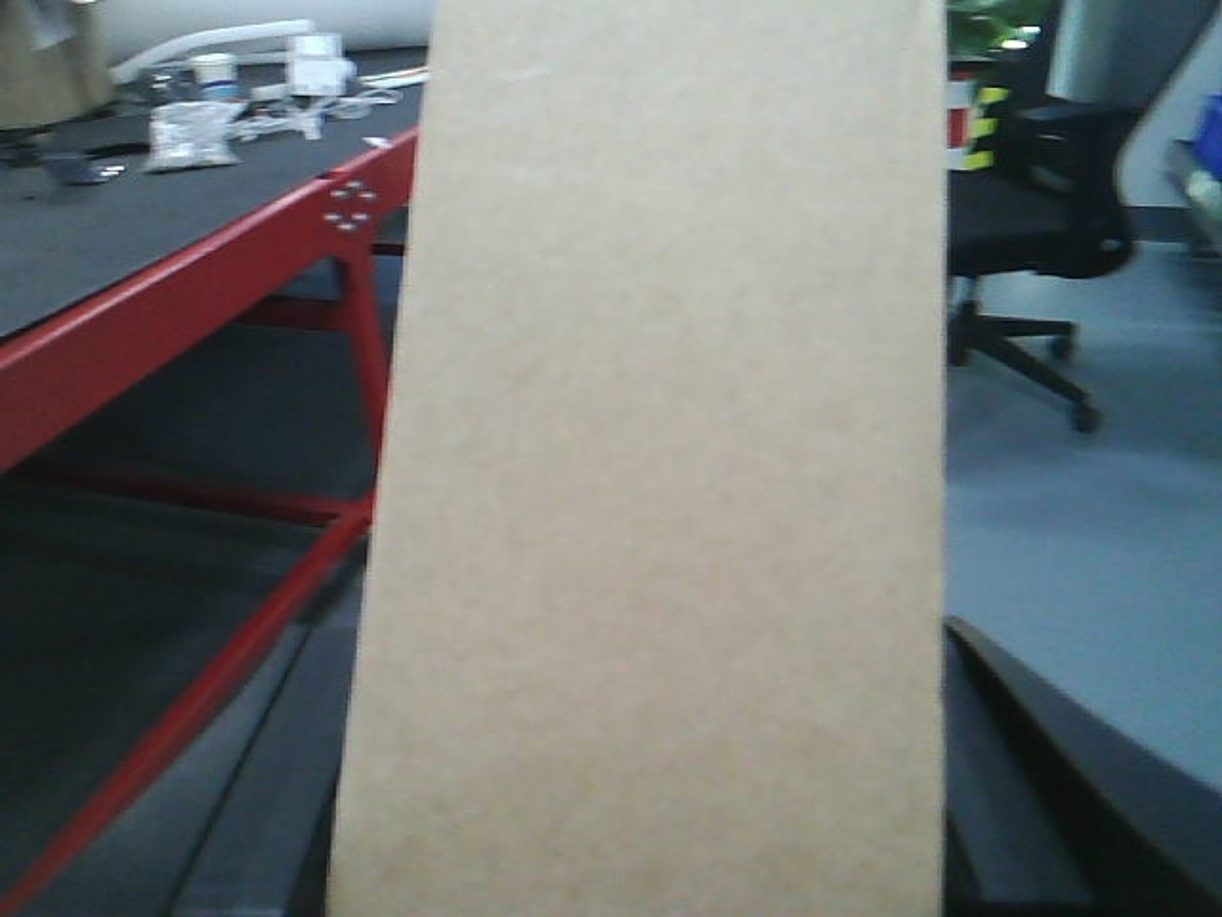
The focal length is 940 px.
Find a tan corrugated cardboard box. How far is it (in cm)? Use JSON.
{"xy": [650, 480], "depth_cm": 8.2}
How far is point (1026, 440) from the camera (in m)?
2.188
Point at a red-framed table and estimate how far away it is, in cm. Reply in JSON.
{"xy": [172, 308], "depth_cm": 99.1}
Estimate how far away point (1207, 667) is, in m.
1.574
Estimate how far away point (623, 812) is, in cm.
7.7
